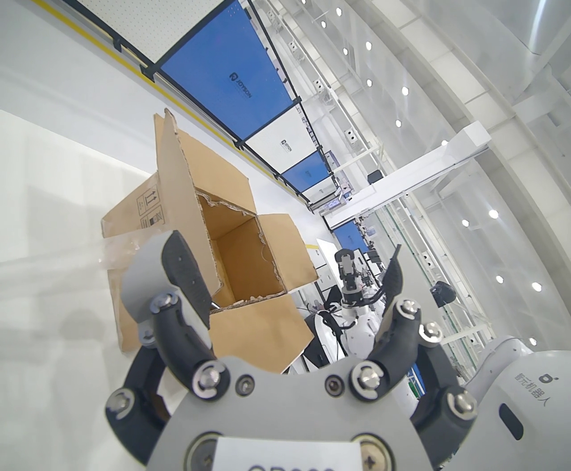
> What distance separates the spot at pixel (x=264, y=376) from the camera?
That's 6.1 centimetres.
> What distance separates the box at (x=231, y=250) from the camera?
That's 55.4 centimetres.
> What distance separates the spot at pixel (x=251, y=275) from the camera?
That's 52.4 centimetres.
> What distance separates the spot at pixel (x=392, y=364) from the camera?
That's 6.5 centimetres.
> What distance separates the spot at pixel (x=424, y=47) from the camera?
That's 455.6 centimetres.
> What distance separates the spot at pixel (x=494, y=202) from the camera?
That's 489.1 centimetres.
